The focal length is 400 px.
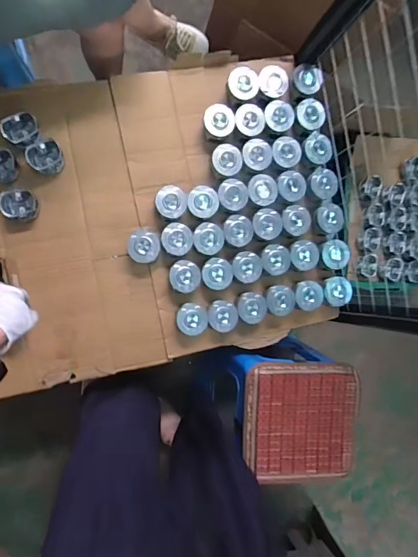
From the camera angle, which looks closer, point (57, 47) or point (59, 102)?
point (59, 102)

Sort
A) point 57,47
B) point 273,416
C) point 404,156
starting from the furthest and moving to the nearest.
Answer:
point 404,156
point 57,47
point 273,416

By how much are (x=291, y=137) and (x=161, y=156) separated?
326 millimetres

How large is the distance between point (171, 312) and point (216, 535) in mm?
502

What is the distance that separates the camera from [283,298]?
3.188 ft

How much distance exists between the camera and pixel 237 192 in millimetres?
963

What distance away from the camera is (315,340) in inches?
58.40

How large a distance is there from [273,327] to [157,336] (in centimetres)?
29.0

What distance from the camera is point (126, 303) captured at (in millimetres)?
954

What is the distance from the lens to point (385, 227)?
4.471 feet

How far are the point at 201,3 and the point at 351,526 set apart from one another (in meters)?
1.808

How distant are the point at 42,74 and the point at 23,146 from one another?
55.4 centimetres

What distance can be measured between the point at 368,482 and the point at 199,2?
1.677 meters

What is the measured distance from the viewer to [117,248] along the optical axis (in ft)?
3.123

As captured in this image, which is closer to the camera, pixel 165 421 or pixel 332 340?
pixel 165 421

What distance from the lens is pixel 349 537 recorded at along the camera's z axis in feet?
4.506

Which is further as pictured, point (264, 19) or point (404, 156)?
point (404, 156)

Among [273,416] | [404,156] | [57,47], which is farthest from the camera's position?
[404,156]

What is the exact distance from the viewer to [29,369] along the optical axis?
90.2 centimetres

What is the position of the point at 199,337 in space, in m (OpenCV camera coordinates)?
(-0.025, 0.147, 0.967)

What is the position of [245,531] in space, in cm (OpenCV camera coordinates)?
(5.4, 38.7, 58.6)

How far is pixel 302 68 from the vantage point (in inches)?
39.22

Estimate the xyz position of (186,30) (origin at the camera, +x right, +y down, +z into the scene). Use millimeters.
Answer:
(-65, -661, 1105)
